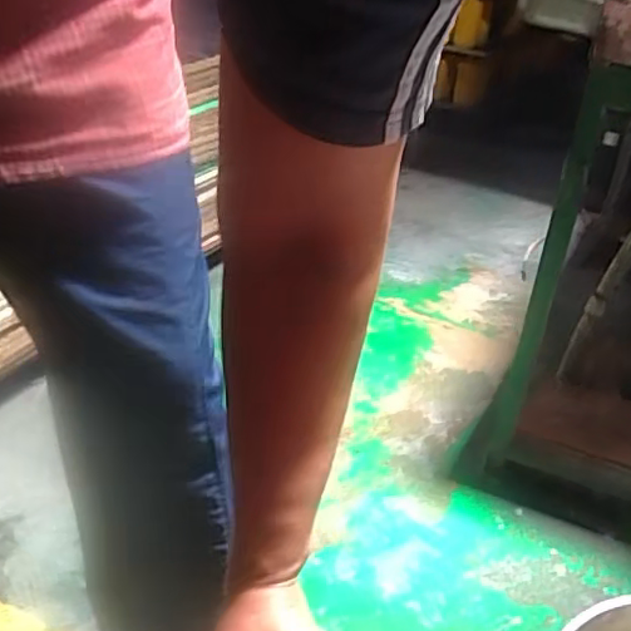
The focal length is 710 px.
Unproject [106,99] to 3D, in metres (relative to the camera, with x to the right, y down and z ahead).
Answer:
(-0.131, -0.131, 0.485)

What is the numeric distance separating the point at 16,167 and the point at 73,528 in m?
0.676

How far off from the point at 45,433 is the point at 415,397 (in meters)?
0.656

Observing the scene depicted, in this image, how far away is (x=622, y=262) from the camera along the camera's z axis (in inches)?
50.60

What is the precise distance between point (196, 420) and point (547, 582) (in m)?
0.654

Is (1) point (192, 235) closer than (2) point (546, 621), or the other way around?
(1) point (192, 235)

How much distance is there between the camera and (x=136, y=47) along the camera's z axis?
49.6 centimetres

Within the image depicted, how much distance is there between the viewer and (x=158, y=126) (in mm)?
515

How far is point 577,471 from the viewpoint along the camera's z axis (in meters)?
1.109

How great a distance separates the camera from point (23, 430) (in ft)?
3.860

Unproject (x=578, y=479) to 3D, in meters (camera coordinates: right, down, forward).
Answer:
(0.425, 0.268, 1.095)

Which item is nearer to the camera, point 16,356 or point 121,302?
point 121,302

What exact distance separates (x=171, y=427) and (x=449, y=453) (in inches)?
24.58

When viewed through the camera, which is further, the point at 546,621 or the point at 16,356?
the point at 16,356

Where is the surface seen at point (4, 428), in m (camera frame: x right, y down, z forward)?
(-0.500, 0.191, 1.170)

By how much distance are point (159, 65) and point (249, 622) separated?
1.210 feet

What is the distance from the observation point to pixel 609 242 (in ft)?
5.677

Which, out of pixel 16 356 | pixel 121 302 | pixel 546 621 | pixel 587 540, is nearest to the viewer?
pixel 121 302

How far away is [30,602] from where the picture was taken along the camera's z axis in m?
0.892

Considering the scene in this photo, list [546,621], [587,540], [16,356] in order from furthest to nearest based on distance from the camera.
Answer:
1. [16,356]
2. [587,540]
3. [546,621]

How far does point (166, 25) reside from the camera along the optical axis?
0.520 metres

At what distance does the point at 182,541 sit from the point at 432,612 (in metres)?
0.407

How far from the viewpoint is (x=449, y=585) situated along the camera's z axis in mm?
945
